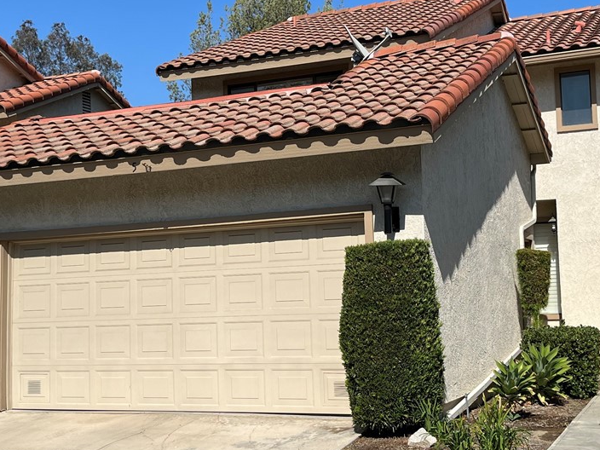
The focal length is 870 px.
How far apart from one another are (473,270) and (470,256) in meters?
0.20

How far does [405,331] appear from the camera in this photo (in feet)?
30.1

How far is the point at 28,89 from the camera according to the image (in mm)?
19723

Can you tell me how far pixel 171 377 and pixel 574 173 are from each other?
1016 cm

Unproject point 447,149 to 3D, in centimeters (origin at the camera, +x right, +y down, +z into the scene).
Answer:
(185, -94, 1090)

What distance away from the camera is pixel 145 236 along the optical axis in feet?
37.6

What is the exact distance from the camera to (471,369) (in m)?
11.2

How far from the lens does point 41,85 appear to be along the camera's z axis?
2044 centimetres

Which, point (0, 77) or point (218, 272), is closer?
point (218, 272)

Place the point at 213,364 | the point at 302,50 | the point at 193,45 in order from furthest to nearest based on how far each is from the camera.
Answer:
the point at 193,45, the point at 302,50, the point at 213,364

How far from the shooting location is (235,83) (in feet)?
58.6

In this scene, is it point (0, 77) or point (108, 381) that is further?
point (0, 77)

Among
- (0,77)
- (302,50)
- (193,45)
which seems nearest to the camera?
(302,50)

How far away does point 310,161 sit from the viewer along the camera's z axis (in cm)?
1054

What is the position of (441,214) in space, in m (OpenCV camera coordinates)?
(1.70, -0.13, 10.47)

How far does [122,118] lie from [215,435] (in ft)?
17.3

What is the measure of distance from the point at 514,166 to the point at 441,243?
5.39 metres

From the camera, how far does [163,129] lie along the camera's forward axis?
11593 millimetres

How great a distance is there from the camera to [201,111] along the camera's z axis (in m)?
12.3

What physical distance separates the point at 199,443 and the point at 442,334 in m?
2.99

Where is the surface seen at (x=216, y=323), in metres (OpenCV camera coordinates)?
(-1.05, 1.24, 11.03)

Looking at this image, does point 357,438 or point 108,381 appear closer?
point 357,438

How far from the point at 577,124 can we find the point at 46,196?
11.0 meters
